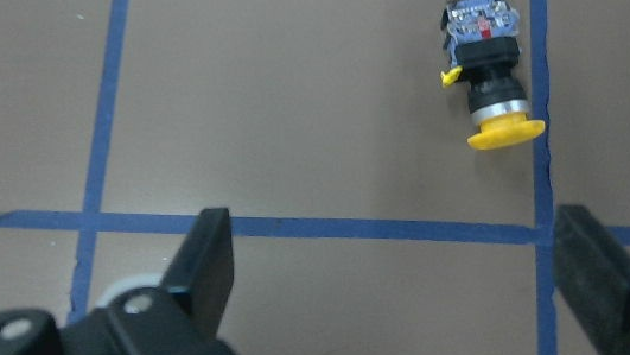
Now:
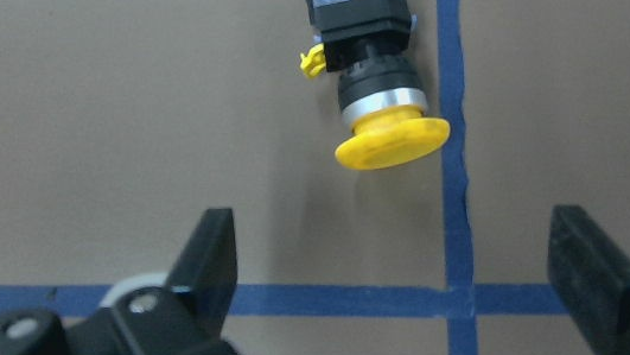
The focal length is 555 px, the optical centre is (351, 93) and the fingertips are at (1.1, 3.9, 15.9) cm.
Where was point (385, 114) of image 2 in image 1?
[504, 117]
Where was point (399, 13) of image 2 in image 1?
[512, 49]
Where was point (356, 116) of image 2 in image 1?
[483, 118]
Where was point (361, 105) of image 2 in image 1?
[486, 110]
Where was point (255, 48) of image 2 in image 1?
[404, 63]
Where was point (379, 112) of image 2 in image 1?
[500, 116]
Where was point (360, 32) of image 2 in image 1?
[486, 62]
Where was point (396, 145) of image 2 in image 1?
[513, 137]
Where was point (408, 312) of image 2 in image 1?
[510, 241]
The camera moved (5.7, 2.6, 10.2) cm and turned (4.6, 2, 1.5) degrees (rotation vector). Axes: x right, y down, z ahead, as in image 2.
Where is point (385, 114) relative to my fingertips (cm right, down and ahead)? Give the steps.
In image 1: (504, 117)
Lens distortion: small
With the camera's turn undone = (504, 117) rotated by (-4.6, -2, -1.5) degrees = (485, 158)
Parallax in x = 485 - 385 = 100 px
Pixels from centre = 485 - 351 = 134 px
Depth = (focal length * move right - pixels from centre * move ahead) / parallax = (555 * 5.7 - 134 * 10.2) / 100 = (3163.5 - 1366.8) / 100 = 1796.7 / 100 = 18.0 cm
Right of the camera = (x - centre x) * depth / focal length = (385 - 351) * 18.0 / 555 = 1.1 cm
Down from the camera = (y - centre y) * depth / focal length = (114 - 93) * 18.0 / 555 = 0.7 cm
Offset = (right, down, depth) - fingertips = (1.1, 0.7, 18.0) - (1.1, 3.9, 15.9) = (0.0, -3.2, 2.1) cm
Would closing now pinch that exact spot? no
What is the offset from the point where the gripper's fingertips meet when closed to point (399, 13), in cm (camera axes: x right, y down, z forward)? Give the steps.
In image 1: (512, 49)
Lens distortion: small
With the camera's turn undone = (512, 49) rotated by (-4.6, -2, -1.5) degrees = (490, 90)
Parallax in x = 490 - 399 = 91 px
Pixels from centre = 490 - 351 = 139 px
Depth = (focal length * move right - pixels from centre * move ahead) / parallax = (555 * 5.7 - 139 * 10.2) / 91 = (3163.5 - 1417.8) / 91 = 1745.7 / 91 = 19.2 cm
Right of the camera = (x - centre x) * depth / focal length = (399 - 351) * 19.2 / 555 = 1.7 cm
Down from the camera = (y - centre y) * depth / focal length = (13 - 93) * 19.2 / 555 = -2.8 cm
Offset = (right, down, depth) - fingertips = (1.7, -2.8, 19.2) - (1.1, 3.9, 15.9) = (0.6, -6.7, 3.3) cm
Would closing now pinch that exact spot? no
